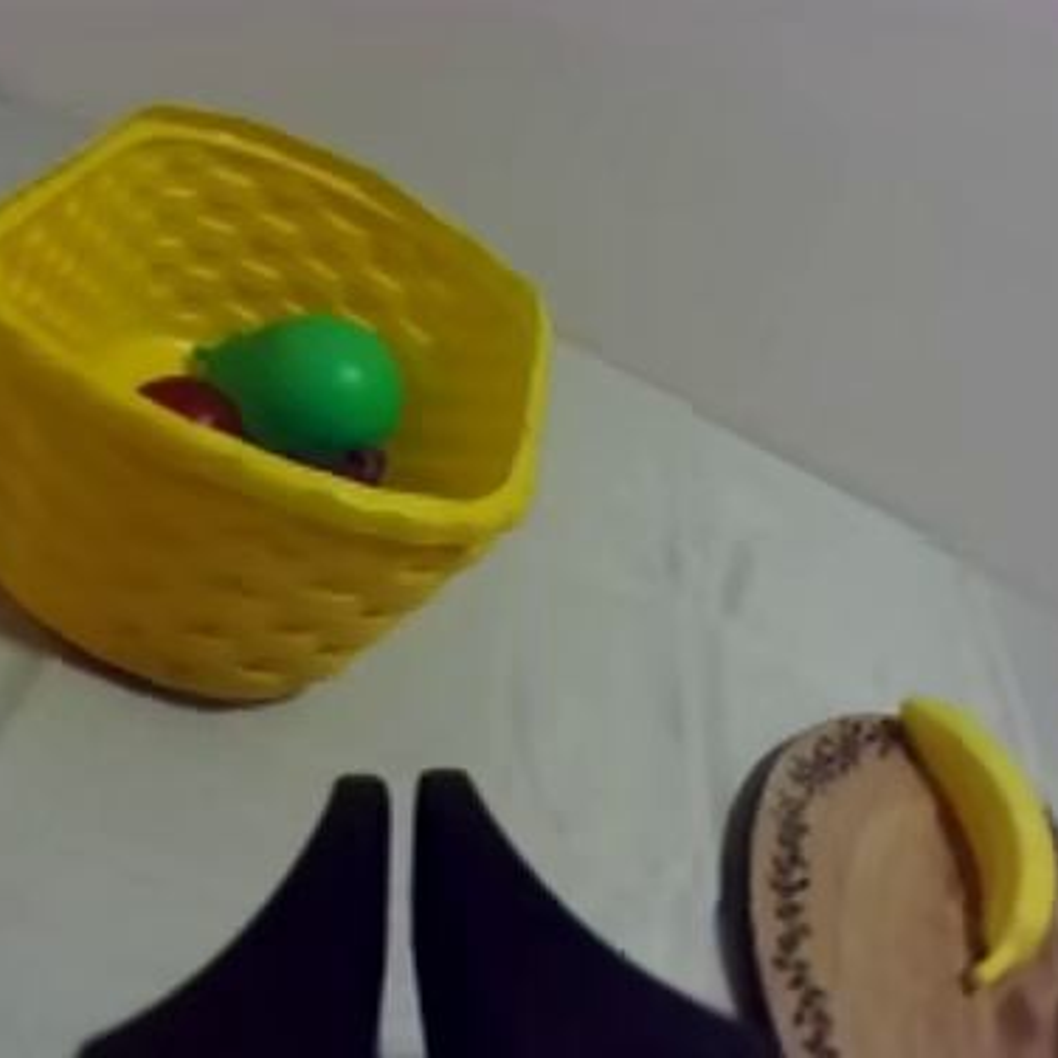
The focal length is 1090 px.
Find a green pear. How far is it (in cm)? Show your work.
Pixel: (313, 384)
Edges: (230, 399), (397, 371)
Apparent size = √((397 − 230)² + (399 − 371)²) = 169 px
Real size ≈ 6.5 cm
Depth = focal length × real size / apparent size = 1090 × 6.5 / 169 = 41.9 cm
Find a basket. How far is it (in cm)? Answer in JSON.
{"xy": [167, 536], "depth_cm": 28.8}
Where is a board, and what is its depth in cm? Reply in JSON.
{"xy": [893, 941], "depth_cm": 37.1}
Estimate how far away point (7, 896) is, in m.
0.27
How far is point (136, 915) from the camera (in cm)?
28.3
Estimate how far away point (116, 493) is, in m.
0.28
